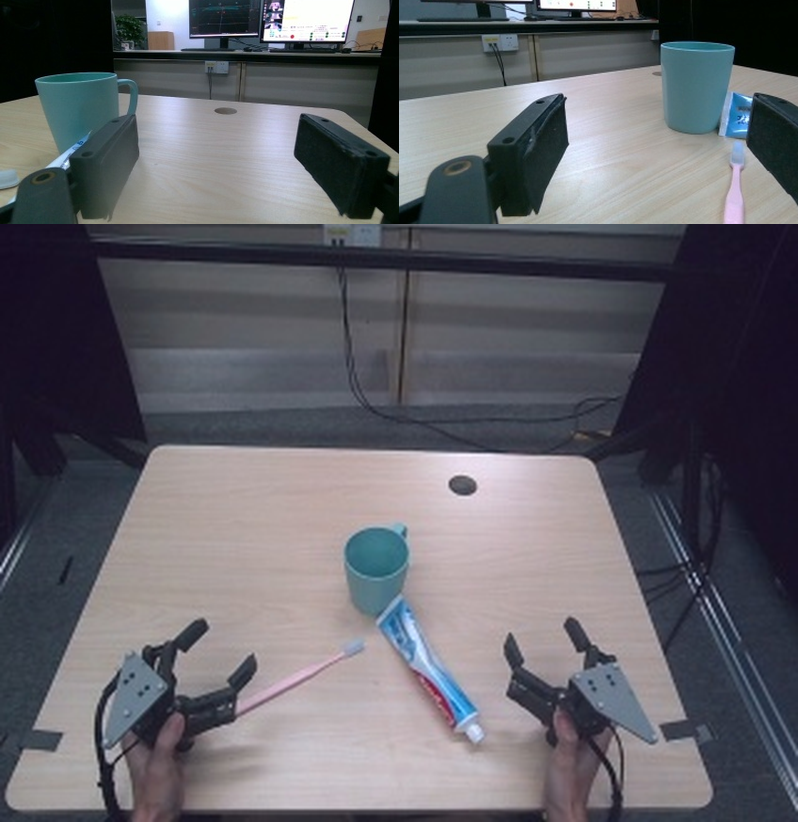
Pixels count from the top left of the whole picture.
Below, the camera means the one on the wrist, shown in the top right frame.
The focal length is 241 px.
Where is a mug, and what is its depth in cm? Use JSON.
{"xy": [696, 86], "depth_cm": 26.0}
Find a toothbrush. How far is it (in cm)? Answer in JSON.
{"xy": [735, 183], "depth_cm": 19.8}
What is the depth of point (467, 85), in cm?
121.3
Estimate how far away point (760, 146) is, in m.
0.09
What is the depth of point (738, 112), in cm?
28.4
